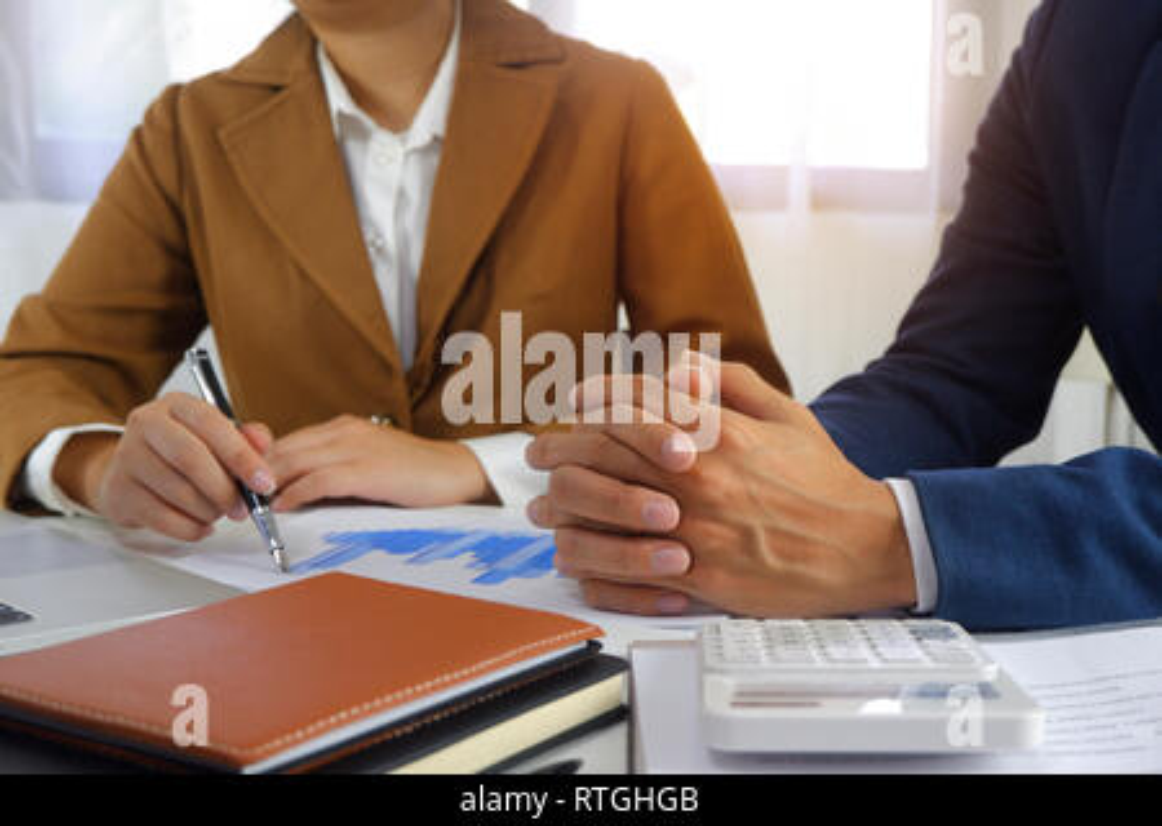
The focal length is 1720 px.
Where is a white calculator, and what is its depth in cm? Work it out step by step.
Pixel: (858, 687)
Endpoints: (701, 677), (1039, 708)
Size in the image = √((1039 − 701)² + (708 − 677)²) = 339 px
Physical size ≈ 13.2 cm
Distance from the camera = focal length × physical size / size in the image = 1720 × 13.2 / 339 = 67.0 cm
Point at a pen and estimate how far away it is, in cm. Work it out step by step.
Pixel: (249, 496)
Endpoints: (194, 349), (285, 571)
Size in the image = √((285 − 194)² + (571 − 349)²) = 240 px
Physical size ≈ 13.8 cm
Distance from the camera = focal length × physical size / size in the image = 1720 × 13.8 / 240 = 98.9 cm
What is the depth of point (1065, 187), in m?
1.09
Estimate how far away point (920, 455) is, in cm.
105.8
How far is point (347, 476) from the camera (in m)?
1.05
